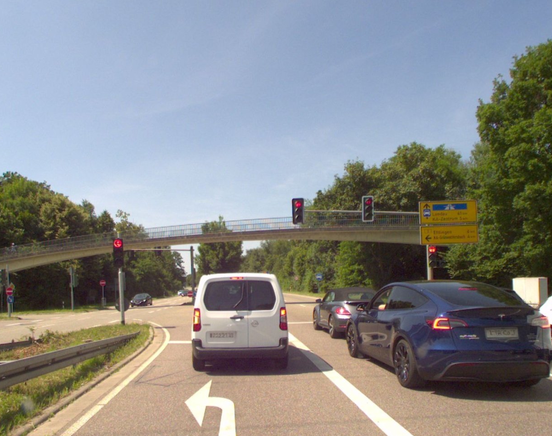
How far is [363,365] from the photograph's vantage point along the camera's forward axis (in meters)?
8.28

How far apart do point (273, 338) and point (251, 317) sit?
0.54 m

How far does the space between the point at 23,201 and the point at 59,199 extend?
4.59 meters

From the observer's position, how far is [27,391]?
5.37m

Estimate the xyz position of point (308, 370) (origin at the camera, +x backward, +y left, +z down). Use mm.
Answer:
(-7652, -562, 2682)

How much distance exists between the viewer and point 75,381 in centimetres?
614

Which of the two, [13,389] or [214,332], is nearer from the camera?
[13,389]

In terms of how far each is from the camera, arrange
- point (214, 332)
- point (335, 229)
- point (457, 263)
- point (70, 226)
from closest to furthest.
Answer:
point (214, 332), point (457, 263), point (335, 229), point (70, 226)

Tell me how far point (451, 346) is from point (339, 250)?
5373 cm

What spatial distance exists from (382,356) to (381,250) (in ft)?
115

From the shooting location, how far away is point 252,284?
25.7 ft

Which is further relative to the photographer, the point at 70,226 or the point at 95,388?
the point at 70,226

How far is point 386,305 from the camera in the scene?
8.05 m

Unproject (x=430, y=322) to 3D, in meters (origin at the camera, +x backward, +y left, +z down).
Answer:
(-6.17, -2.09, 1.44)

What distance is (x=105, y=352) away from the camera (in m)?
8.78

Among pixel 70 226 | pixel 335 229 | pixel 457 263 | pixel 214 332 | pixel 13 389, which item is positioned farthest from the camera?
pixel 70 226

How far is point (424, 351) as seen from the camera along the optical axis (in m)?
6.02

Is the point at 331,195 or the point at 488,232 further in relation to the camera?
the point at 331,195

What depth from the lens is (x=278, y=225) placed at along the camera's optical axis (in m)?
37.8

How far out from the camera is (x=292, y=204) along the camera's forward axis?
24350mm

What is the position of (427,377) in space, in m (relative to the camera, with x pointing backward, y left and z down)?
(-6.11, -2.09, 2.20)

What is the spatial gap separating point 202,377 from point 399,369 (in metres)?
3.18

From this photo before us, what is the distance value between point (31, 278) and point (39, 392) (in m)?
50.3
